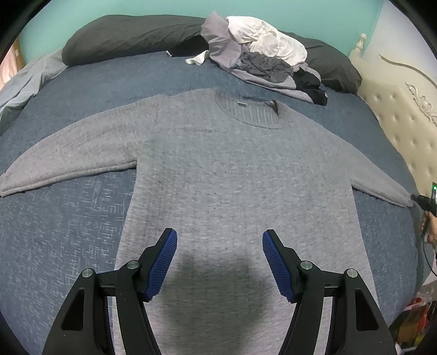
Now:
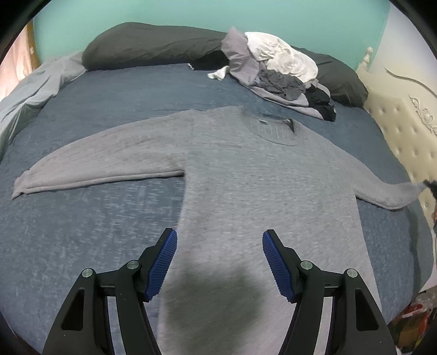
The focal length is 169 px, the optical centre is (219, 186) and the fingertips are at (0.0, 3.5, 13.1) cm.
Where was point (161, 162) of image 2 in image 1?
[117, 153]
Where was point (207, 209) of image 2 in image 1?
[162, 205]
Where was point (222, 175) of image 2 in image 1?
[183, 164]
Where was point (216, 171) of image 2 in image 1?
[176, 159]
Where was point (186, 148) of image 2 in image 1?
[147, 136]
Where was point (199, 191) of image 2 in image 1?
[150, 184]
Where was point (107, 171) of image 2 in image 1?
[66, 168]
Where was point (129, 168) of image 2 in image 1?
[86, 163]
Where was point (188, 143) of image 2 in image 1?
[150, 130]
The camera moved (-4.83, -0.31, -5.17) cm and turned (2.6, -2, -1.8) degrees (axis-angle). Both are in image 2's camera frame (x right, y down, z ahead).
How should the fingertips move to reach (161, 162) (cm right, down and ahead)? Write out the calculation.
In image 1: (117, 153)
Lens distortion: too large to triangulate
Depth by eye ≈ 29.1 cm
Right of the camera ≈ -10.5 cm
Down from the camera ≈ -4.4 cm
Offset = (right, down, depth) - fingertips = (-10.5, -4.4, 29.1) - (0.0, 3.5, 13.1) = (-10.5, -7.9, 16.0) cm
Between the fingers? no
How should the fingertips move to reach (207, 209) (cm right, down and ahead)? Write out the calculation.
In image 1: (162, 205)
Lens distortion: too large to triangulate
Depth by eye ≈ 25.5 cm
Right of the camera = (x - centre x) · depth / focal length = (207 - 219) · 25.5 / 169 = -1.8 cm
Down from the camera = (y - centre y) · depth / focal length = (209 - 186) · 25.5 / 169 = 3.5 cm
Offset = (right, down, depth) - fingertips = (-1.8, 3.5, 25.5) - (0.0, 3.5, 13.1) = (-1.8, 0.0, 12.4) cm
Between the fingers? no
